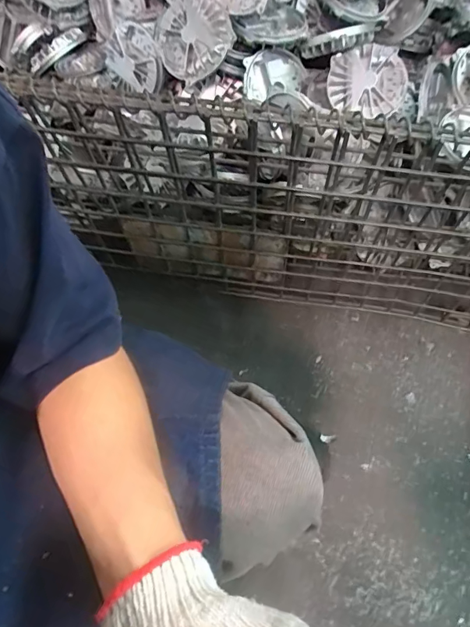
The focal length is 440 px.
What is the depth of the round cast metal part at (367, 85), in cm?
62.1
